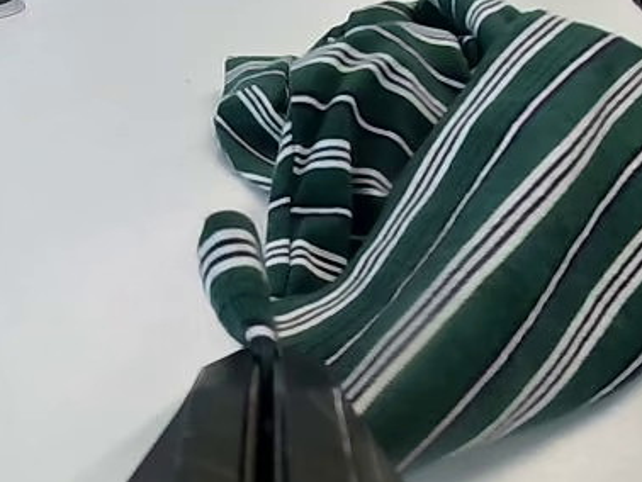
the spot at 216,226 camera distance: 11.6cm
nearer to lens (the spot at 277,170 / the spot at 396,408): the spot at 396,408
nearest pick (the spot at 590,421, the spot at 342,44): the spot at 590,421
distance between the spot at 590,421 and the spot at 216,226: 12.6cm
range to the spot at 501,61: 19.1cm
